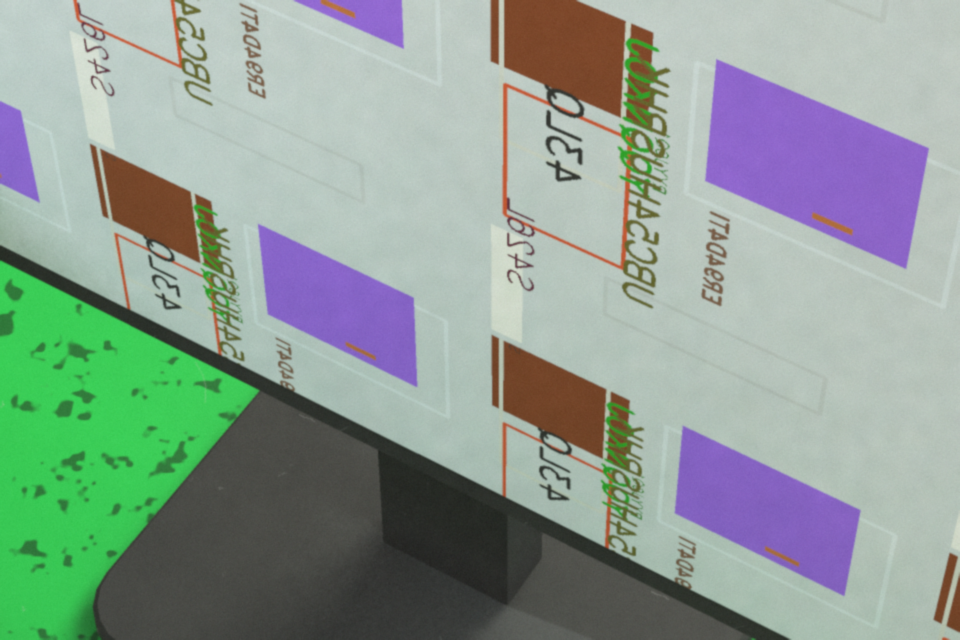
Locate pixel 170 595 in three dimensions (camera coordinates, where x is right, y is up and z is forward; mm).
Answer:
(-116, -103, 966)

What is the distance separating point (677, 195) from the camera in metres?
0.725

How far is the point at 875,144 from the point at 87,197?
337mm

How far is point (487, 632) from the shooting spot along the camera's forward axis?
955 mm

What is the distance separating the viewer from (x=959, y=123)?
25.37 inches

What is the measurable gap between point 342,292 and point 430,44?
0.140 m

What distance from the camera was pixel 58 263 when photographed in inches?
37.32

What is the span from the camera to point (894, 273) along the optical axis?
0.697m

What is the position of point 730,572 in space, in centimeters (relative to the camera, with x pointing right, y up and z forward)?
(8.2, -8.2, 84.4)

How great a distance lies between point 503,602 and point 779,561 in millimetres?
166

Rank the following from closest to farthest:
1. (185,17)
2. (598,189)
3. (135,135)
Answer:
(598,189) < (185,17) < (135,135)

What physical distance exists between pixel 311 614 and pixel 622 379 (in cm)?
21.2

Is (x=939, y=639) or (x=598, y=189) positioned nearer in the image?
(x=598, y=189)

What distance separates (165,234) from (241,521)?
144 millimetres

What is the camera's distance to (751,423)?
78.0cm

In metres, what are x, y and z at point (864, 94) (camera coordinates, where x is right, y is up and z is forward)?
(0.097, 0.057, 0.656)

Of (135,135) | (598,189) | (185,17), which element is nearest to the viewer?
(598,189)

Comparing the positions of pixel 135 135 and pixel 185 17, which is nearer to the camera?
pixel 185 17

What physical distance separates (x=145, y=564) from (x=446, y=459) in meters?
0.148

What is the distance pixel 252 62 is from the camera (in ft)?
2.601

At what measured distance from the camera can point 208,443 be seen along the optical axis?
1023mm

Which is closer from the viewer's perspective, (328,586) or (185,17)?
(185,17)

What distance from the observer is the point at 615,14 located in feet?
2.252
